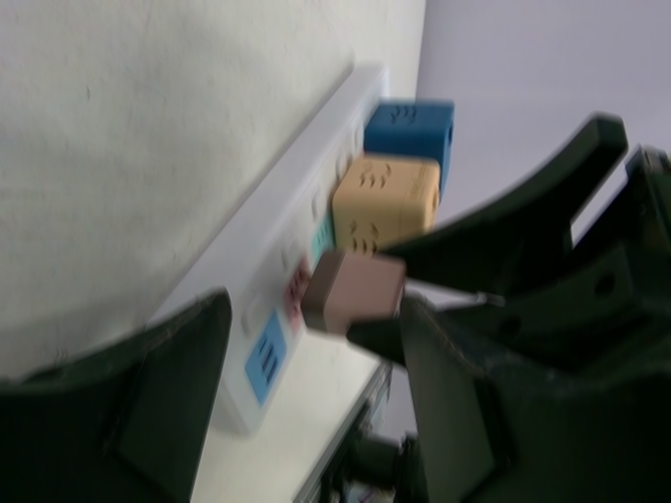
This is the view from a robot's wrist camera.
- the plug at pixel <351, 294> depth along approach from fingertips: 1.1 inches
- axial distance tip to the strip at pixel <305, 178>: 3.6 inches
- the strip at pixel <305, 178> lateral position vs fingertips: 0.3 inches left
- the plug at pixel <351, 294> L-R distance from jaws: 0.7 inches right
